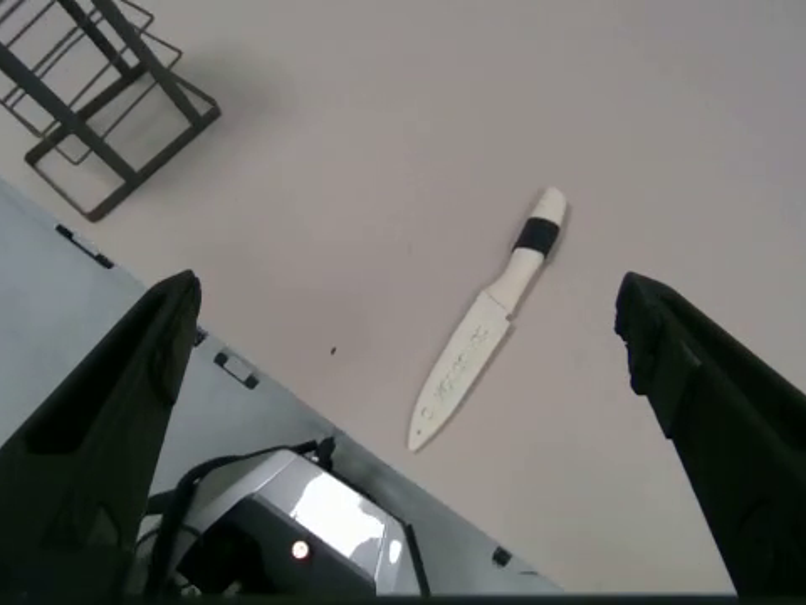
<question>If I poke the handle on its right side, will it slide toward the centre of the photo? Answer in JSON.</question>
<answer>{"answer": "yes"}</answer>
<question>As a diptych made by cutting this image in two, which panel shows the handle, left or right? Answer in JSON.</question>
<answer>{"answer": "right"}</answer>
